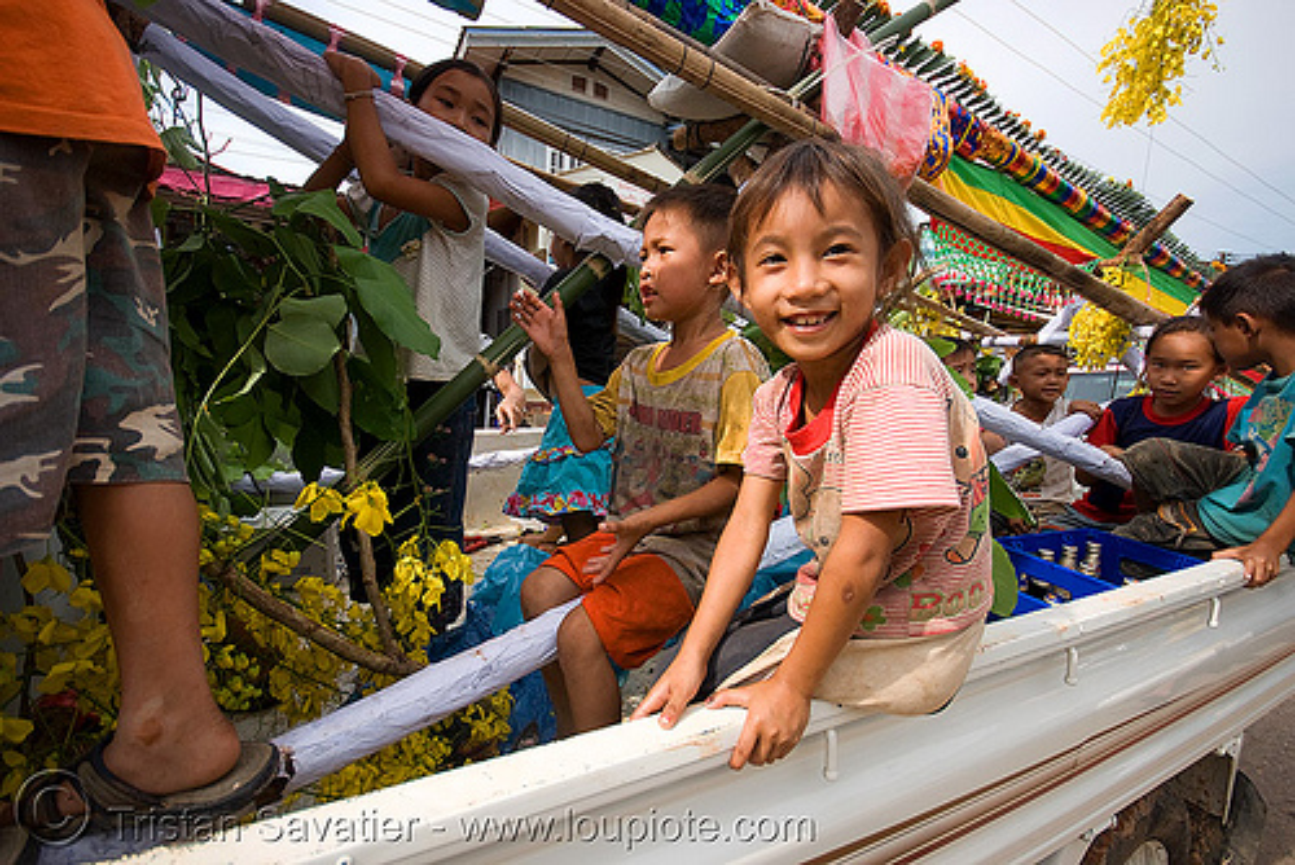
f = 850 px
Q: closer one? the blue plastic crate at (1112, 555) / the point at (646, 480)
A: the point at (646, 480)
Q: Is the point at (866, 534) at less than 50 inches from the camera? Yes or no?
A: yes
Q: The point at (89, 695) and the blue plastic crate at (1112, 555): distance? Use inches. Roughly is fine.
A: 71 inches
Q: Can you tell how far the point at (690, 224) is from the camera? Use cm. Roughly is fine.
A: 127 centimetres
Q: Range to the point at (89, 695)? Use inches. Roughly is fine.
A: 33 inches
